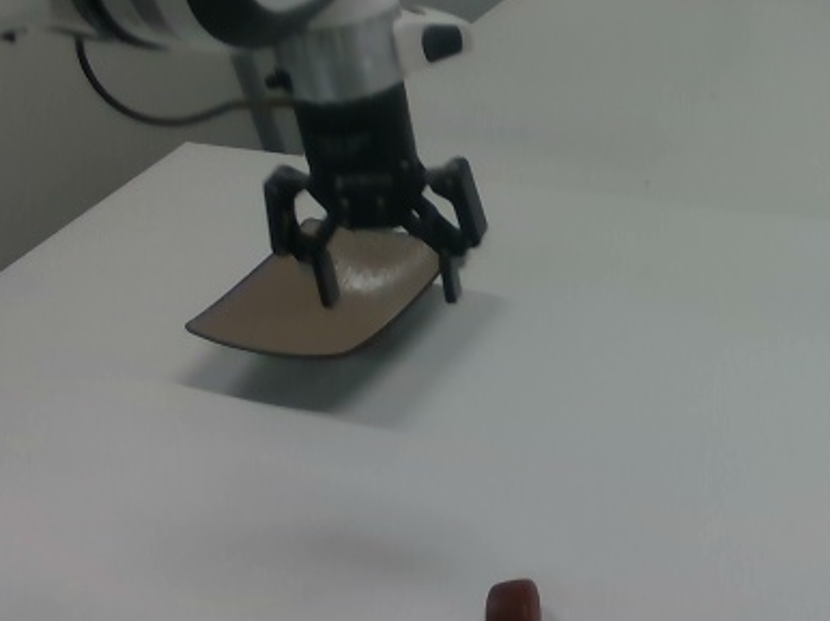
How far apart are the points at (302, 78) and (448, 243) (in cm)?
15.5
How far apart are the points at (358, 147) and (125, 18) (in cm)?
16.8
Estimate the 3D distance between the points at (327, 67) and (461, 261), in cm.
17.8
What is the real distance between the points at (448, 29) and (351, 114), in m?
0.089
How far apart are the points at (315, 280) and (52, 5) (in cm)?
27.0
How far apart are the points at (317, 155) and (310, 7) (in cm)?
13.0
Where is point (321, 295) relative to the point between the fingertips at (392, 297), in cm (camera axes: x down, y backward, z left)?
-0.2, 0.7, 5.0
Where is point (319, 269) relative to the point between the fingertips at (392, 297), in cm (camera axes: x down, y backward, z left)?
-2.0, 1.7, 5.0
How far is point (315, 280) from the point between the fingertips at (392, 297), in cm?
5.7
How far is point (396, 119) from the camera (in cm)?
86.8
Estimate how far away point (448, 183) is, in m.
0.886
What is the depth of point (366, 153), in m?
0.861
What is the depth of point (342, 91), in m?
0.832
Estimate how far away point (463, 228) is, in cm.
90.3
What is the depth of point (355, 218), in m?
0.911
